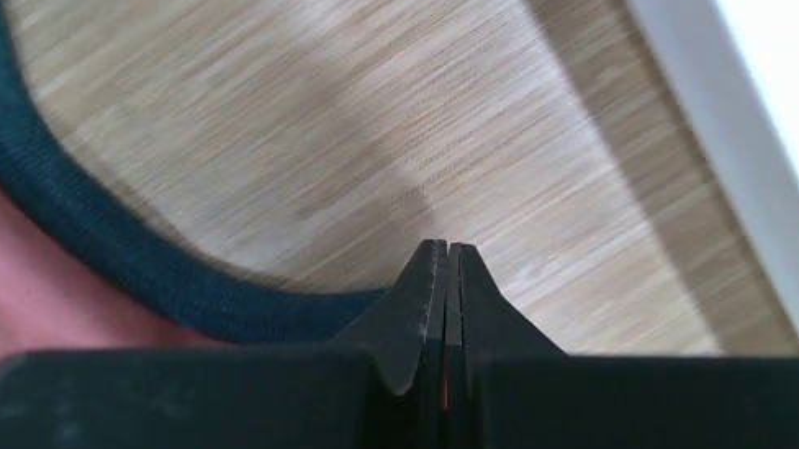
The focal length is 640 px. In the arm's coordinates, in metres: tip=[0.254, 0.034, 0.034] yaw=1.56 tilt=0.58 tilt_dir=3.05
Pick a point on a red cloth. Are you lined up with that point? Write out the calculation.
Red cloth: pixel (10, 294)
Where the gripper would land: (443, 222)
Offset right in the picture: about -0.108 m
Offset up in the picture: about -0.012 m
Picture right, in the arm's axes = (cos(yaw), sin(yaw)) = (cos(1.56), sin(1.56)) = (0.011, 1.000)
Picture up, in the arm's axes = (-sin(yaw), cos(yaw)) = (-1.000, 0.011)
Move = offset right * picture right + offset up * picture up = -0.108 * (0.011, 1.000) + (-0.012) * (-1.000, 0.011) = (0.011, -0.108) m
Goal = tip + move = (0.254, 0.034) + (0.011, -0.108) = (0.265, -0.074) m
Length of the move = sqrt(0.011^2 + (-0.108)^2) = 0.109 m
Lined up (within 0.02 m)? 0.109 >= 0.02, so no
